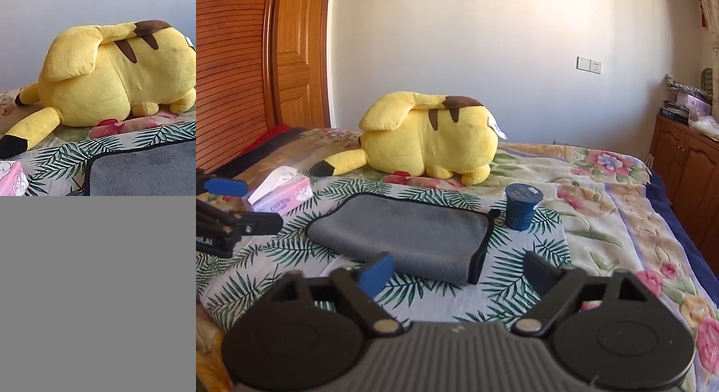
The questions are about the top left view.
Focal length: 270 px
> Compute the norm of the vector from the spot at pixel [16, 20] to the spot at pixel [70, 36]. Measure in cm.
Approximately 111.0 cm.
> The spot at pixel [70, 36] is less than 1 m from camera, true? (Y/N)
Y.
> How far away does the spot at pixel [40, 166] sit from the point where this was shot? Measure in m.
Approximately 0.455 m.
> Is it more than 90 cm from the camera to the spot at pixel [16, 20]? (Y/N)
Y.
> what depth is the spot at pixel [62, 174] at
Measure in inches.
Approximately 16.8 in.
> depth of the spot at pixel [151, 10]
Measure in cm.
Approximately 149.7 cm.
